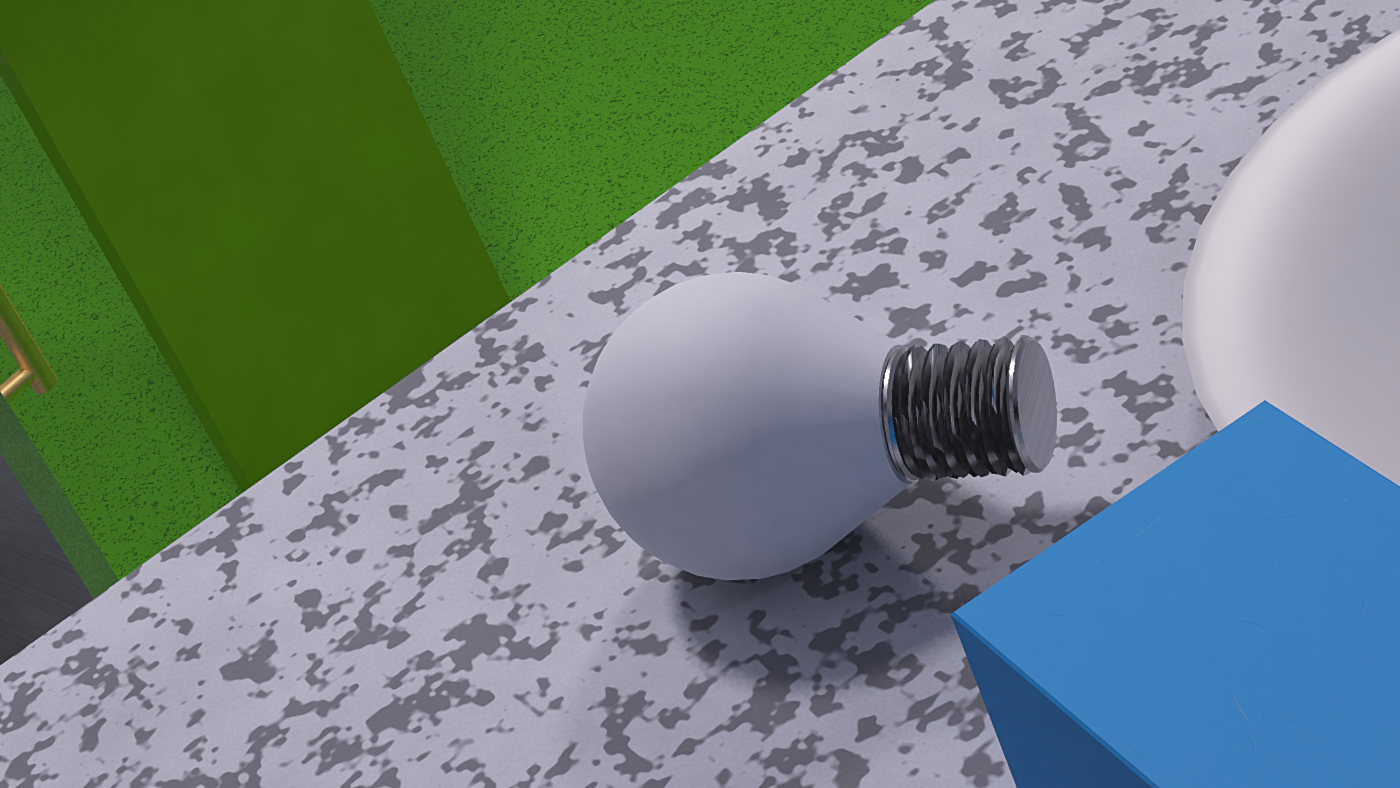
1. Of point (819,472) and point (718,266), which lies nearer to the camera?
point (819,472)
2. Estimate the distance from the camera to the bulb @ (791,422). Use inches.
19.5 inches
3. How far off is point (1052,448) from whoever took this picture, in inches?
19.8 inches
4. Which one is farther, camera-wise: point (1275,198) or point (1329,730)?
point (1275,198)
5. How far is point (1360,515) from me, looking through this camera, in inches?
15.9 inches
